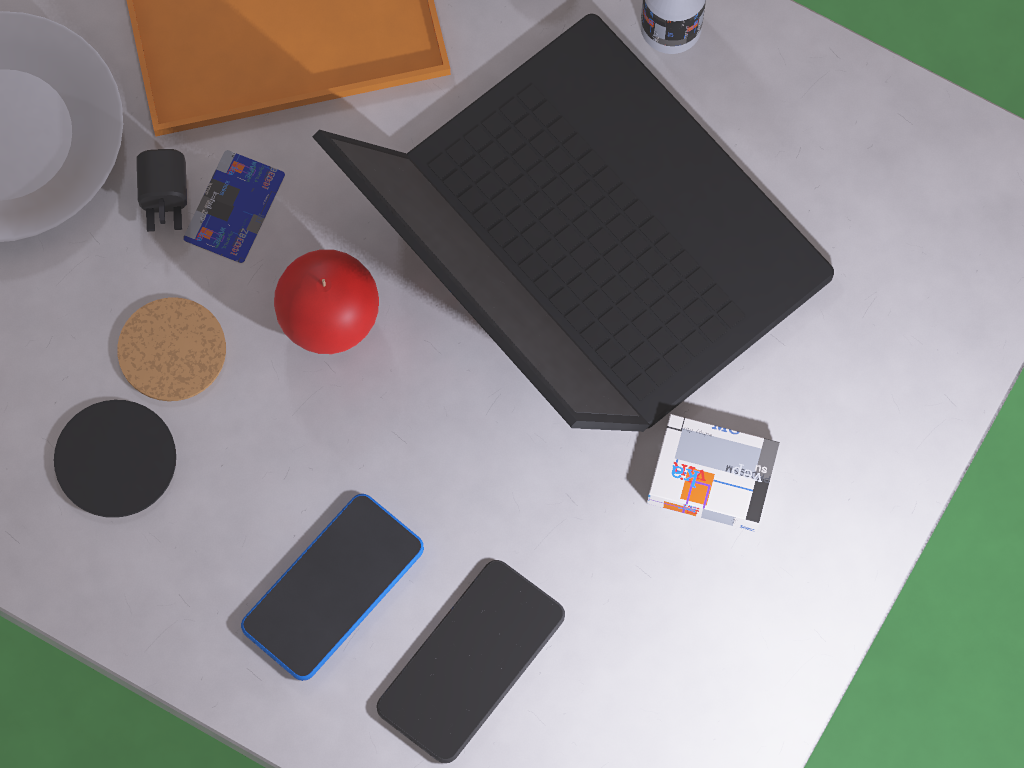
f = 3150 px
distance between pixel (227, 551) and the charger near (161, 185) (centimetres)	30
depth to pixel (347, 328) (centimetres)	246
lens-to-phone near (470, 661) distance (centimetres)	243
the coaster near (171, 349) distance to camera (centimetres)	251
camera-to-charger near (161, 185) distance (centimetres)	252
